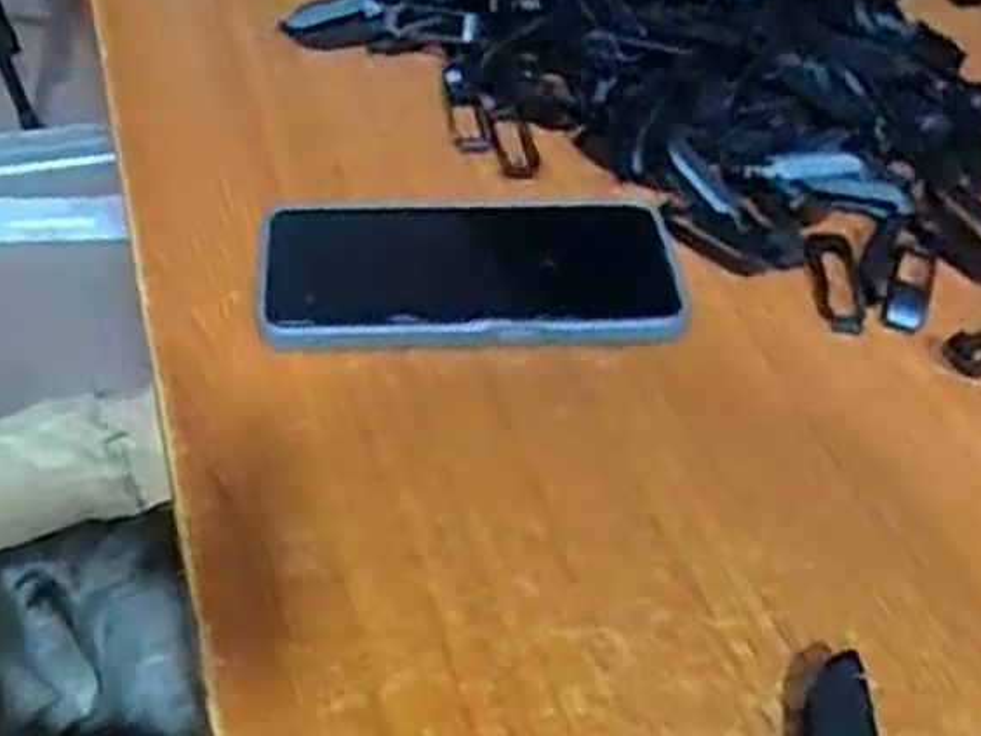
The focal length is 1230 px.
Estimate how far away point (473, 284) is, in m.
0.479
